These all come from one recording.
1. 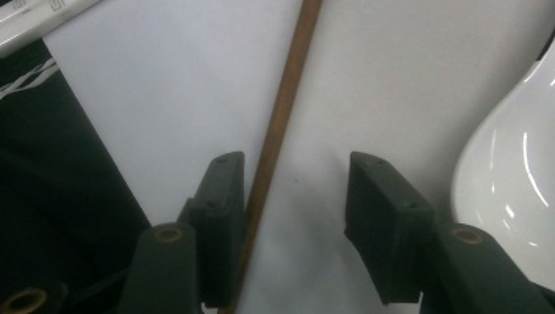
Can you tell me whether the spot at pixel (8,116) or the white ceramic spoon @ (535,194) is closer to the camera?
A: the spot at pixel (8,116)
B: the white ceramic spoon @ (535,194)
B: the white ceramic spoon @ (535,194)
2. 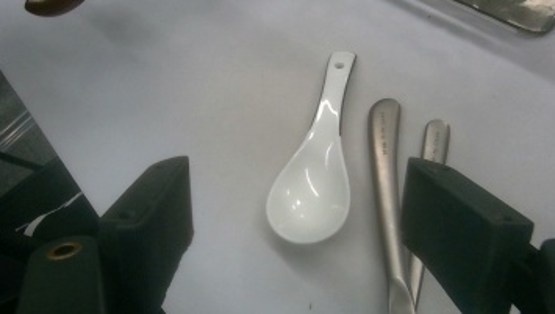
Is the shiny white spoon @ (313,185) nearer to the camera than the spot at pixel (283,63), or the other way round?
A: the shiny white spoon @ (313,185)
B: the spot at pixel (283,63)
A: the shiny white spoon @ (313,185)
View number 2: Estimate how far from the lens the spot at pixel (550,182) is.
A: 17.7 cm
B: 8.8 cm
A: 17.7 cm
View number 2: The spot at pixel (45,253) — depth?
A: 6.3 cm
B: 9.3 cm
A: 6.3 cm
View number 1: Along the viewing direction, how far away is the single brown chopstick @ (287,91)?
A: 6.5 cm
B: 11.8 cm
B: 11.8 cm
